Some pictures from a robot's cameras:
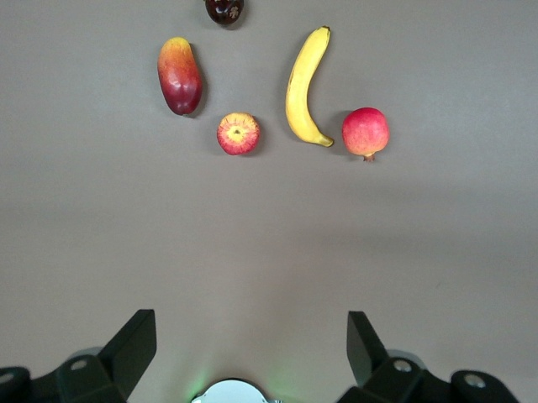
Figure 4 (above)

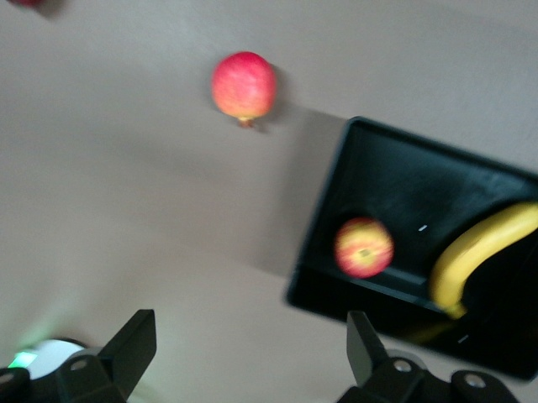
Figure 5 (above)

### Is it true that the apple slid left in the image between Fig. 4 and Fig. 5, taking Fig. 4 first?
no

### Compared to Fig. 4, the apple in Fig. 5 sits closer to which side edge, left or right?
right

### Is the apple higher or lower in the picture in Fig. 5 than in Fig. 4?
lower

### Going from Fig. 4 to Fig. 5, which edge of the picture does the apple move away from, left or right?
left

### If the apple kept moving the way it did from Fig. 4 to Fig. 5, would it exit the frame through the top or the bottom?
the bottom

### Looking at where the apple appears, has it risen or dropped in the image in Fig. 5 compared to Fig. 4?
dropped

